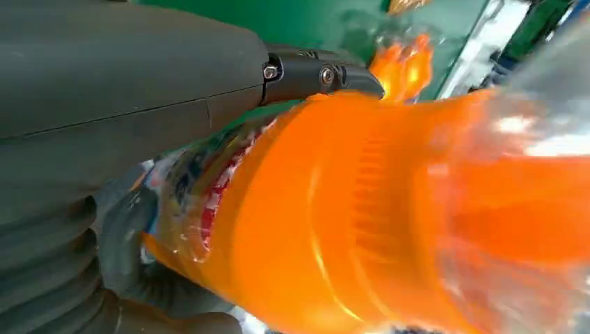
Query: What is the direct line distance between the surface at (550, 27) and the surface at (369, 62)? Answer in metres.
Result: About 2.15 m
Query: depth of the surface at (369, 62)
Answer in metres.
Result: About 0.48 m
Query: What's the range from the camera to the surface at (550, 27)? Answer in metres.
Result: About 1.86 m
Query: What distance separates the surface at (533, 44) from the camera? Answer in metres.
Result: About 1.93 m
